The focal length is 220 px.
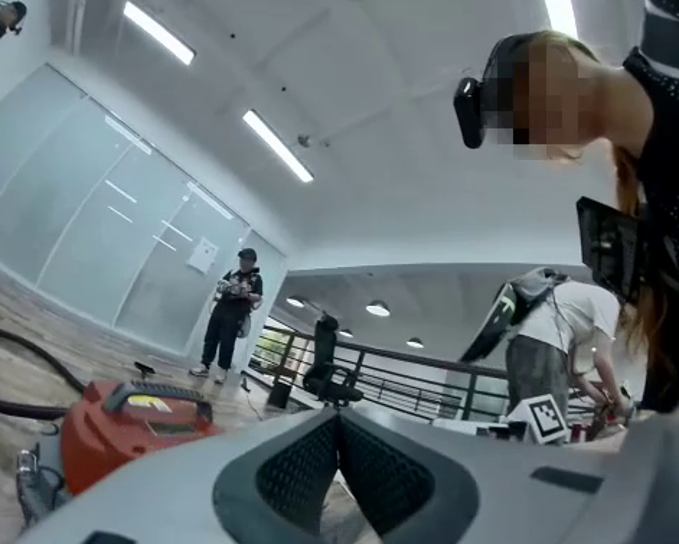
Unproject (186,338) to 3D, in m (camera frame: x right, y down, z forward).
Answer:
(-2.371, 0.977, 2.847)

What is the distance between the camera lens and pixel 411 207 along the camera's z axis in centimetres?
348.4

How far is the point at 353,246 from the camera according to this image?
373.1cm

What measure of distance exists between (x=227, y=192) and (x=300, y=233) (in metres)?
1.734

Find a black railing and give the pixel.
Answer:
(433, 377)

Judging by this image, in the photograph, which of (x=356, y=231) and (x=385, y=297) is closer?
(x=356, y=231)

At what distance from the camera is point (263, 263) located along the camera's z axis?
4023 mm

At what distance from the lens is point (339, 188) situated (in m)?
4.226

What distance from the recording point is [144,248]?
2.415m

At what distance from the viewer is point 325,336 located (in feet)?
7.463

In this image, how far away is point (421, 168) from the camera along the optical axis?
131.67 inches

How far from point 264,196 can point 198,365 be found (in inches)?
123.63

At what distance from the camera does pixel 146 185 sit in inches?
94.71

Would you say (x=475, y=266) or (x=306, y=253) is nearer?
(x=475, y=266)

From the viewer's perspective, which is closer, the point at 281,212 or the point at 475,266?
the point at 475,266

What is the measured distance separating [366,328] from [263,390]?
5.871 m

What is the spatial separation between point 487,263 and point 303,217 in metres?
3.651

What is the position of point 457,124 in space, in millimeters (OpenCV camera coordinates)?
(1614, -2073, 2559)
